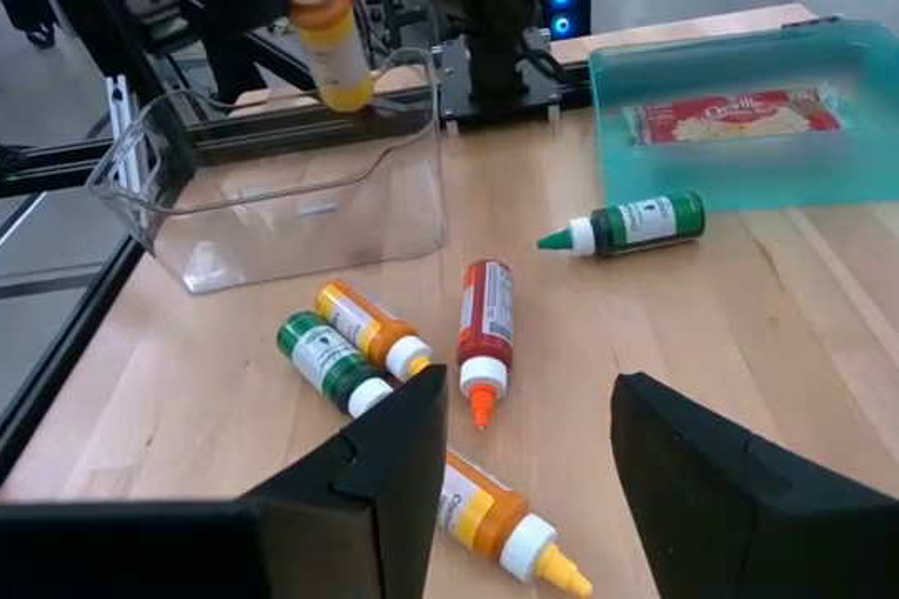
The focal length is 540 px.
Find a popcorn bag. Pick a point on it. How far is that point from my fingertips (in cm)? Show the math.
Where the fingertips would meet: at (537, 389), depth ≈ 10.9 cm
Popcorn bag: at (776, 110), depth ≈ 49.1 cm
Ahead = object depth - fingertip depth = 49.1 - 10.9 = 38.2 cm
Right of the fingertips ≈ 25.6 cm
Down from the fingertips ≈ -18.9 cm
Distance = √(ahead² + right² + down²) = √(38.2² + 25.6² + (-18.9)²) = 49.7 cm
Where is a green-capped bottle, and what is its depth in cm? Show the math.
Position in the image: (661, 222)
Edge pixels: (538, 245), (703, 213)
Size in the image = √((703 - 538)² + (245 - 213)²) = 168 px
Actual size ≈ 12.0 cm
Distance from the camera = focal length × actual size / size in the image = 540 × 12.0 / 168 = 38.6 cm
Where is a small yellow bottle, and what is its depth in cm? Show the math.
Position in the image: (337, 85)
Edge pixels: (309, 59), (362, 45)
Size in the image = √((362 - 309)² + (59 - 45)²) = 55 px
Actual size ≈ 3.0 cm
Distance from the camera = focal length × actual size / size in the image = 540 × 3.0 / 55 = 29.5 cm
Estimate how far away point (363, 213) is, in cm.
40.0
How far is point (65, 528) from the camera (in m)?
0.034
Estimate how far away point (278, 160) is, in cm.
58.9
